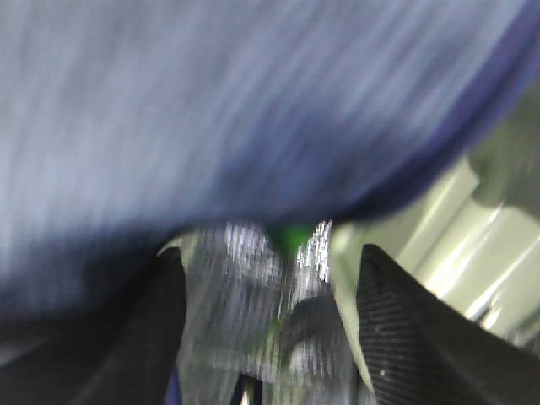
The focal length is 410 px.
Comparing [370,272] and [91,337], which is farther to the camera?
[370,272]

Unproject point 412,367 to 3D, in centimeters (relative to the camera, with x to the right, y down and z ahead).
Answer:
(2.2, 2.8, 6.5)

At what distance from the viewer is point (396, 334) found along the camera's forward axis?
0.246 feet

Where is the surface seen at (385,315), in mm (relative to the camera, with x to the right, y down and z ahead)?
(22, 25, 81)

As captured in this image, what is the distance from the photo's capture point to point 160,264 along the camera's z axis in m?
0.101

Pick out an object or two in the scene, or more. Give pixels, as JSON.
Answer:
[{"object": "lunch box", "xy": [456, 245]}]

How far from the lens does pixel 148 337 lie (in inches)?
3.06

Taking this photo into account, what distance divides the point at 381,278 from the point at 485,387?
38 mm

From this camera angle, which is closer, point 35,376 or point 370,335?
point 35,376

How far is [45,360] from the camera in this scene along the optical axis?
6.6 cm

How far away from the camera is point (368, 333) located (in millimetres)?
90

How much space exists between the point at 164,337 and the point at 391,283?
0.049 m

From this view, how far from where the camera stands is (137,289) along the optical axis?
91 mm

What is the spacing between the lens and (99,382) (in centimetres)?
6.1

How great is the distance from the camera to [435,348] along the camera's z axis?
70 mm
